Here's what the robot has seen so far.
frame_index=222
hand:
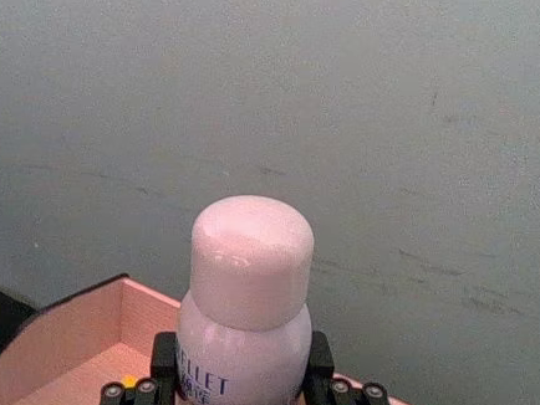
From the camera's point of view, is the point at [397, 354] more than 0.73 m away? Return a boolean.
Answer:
false
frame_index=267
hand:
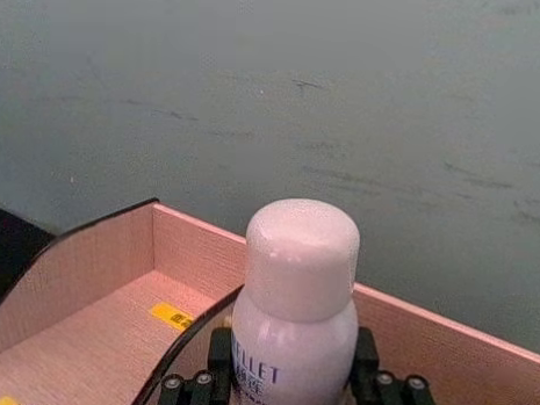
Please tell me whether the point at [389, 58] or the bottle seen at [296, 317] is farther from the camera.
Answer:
the point at [389, 58]
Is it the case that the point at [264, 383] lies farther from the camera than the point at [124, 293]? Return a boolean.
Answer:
false
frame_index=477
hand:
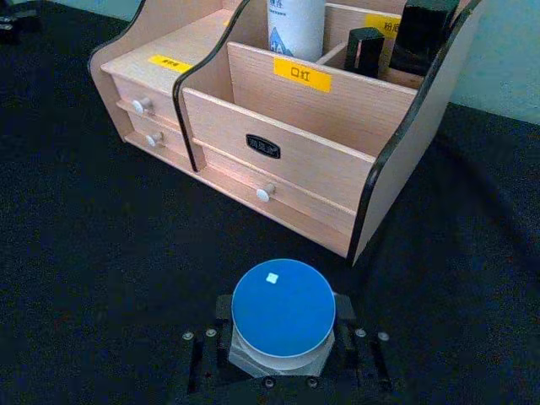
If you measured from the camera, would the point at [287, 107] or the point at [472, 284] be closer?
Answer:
the point at [472, 284]
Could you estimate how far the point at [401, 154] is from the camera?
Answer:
about 0.208 m
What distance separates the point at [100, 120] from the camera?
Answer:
about 0.394 m
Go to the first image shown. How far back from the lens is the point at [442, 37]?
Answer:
about 0.297 m
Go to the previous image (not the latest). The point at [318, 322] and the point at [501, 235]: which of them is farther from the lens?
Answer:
the point at [501, 235]
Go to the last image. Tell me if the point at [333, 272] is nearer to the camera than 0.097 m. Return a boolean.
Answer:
false
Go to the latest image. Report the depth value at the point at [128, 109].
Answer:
about 0.325 m
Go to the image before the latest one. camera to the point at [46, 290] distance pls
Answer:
about 0.268 m
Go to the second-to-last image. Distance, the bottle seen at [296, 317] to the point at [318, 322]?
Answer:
about 0.007 m
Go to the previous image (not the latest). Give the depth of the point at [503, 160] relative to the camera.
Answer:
about 0.267 m
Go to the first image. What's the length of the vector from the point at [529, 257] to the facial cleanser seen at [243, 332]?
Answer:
about 0.237 m
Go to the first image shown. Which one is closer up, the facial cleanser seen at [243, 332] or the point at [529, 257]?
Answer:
the facial cleanser seen at [243, 332]
